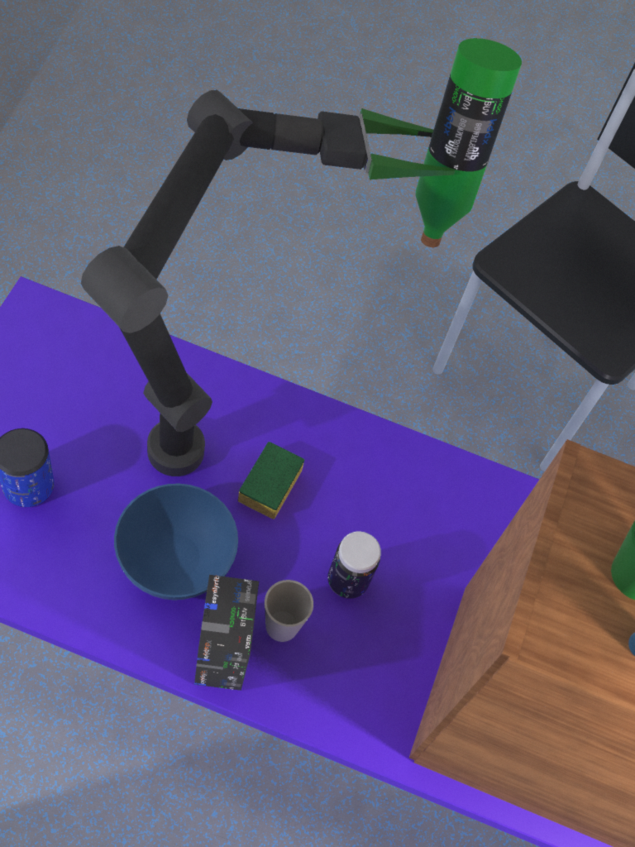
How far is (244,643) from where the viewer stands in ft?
4.470

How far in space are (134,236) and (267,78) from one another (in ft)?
7.441

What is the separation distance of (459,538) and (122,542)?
500mm

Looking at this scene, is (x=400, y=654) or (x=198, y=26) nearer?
(x=400, y=654)

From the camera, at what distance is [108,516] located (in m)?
1.597

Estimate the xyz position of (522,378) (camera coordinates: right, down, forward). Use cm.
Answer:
(55.0, -12.1, 293.4)

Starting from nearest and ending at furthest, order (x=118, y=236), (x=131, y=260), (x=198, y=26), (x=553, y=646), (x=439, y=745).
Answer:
(x=553, y=646)
(x=131, y=260)
(x=439, y=745)
(x=118, y=236)
(x=198, y=26)

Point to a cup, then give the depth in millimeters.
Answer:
(287, 609), 1549 millimeters

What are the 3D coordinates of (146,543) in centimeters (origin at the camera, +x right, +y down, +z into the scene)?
(-24.5, 17.2, 157.7)

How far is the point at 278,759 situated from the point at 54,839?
1.592 ft

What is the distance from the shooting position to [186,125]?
10.568ft

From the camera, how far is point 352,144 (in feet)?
4.977

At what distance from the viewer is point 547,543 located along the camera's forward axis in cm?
115.1

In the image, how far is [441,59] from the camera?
3501mm

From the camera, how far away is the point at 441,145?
1.539m

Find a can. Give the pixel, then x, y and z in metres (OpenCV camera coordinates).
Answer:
[25, 467], at (-0.399, 0.060, 1.497)

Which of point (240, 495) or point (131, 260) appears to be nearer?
point (131, 260)

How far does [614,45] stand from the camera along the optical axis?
364.3 cm

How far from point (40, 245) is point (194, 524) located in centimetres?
158.9
